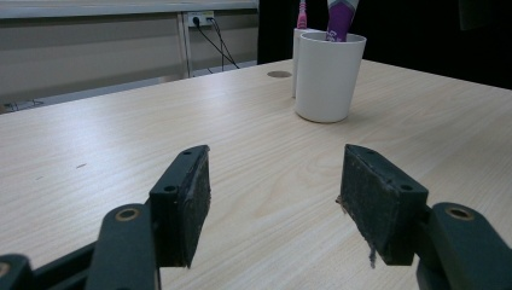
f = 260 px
longest side of the cup at (330, 59) (m): 0.093
the cup at (330, 59) width (m): 0.067
distance the cup at (330, 59) to the toothbrush at (303, 18) (m): 0.105
farther of the cup at (330, 59) and the toothbrush at (303, 18): toothbrush
